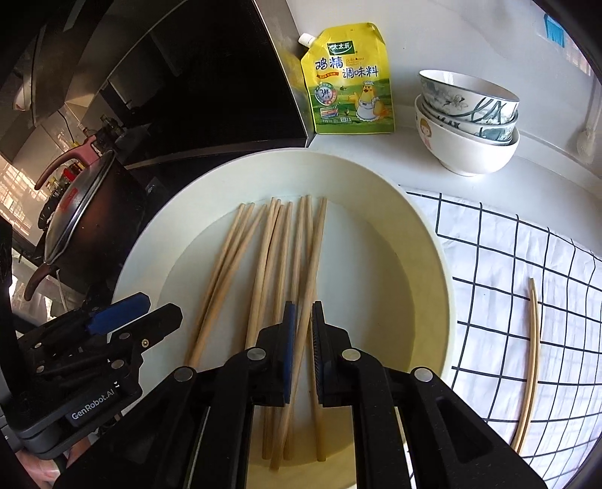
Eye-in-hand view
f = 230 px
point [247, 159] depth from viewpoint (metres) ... 0.208
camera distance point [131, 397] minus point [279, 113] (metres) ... -0.221
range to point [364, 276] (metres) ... 0.180
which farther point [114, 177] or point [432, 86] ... point [114, 177]
